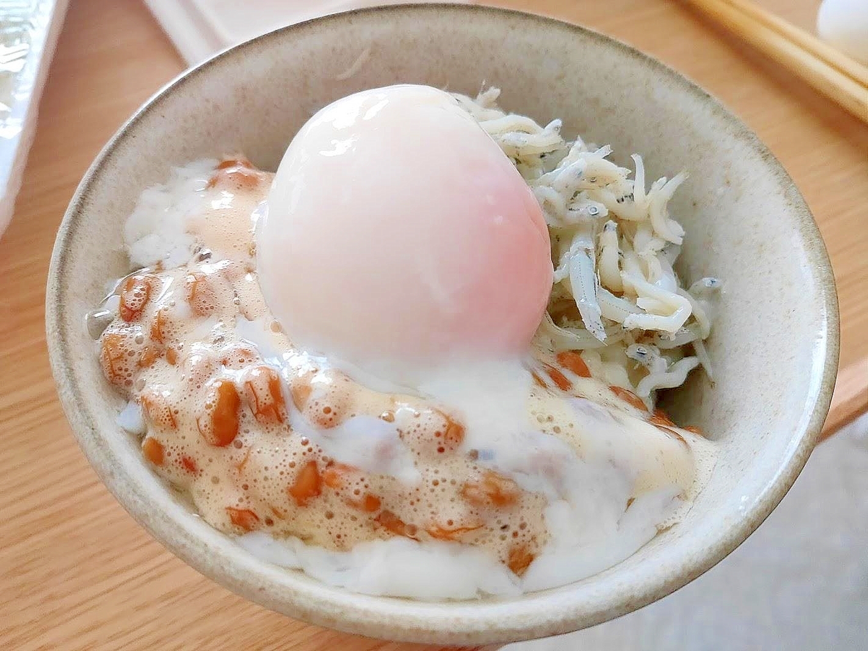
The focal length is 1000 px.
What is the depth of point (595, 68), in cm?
20.2
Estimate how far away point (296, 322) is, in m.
0.163
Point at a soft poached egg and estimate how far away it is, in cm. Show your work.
Position in the image: (402, 238)
Edges: (290, 144), (530, 342)
Span in pixels = √((530 − 290)² + (342 − 144)²) = 311 px
Physical span ≈ 5.0 cm
Depth = focal length × physical span / span in pixels = 1000 × 5.0 / 311 = 16.1 cm
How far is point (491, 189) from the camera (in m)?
0.164
